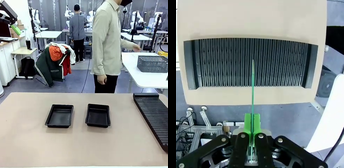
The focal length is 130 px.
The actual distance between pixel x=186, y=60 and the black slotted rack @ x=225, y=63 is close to 14.1 centimetres.
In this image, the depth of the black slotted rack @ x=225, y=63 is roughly 42.4 centimetres.
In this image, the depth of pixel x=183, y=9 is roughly 33.5 centimetres.
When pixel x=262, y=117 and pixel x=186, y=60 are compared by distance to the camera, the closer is pixel x=186, y=60.
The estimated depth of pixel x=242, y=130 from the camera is 12.9 centimetres.
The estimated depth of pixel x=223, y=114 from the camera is 156.9 centimetres.
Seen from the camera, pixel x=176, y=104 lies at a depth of 138.3 centimetres.
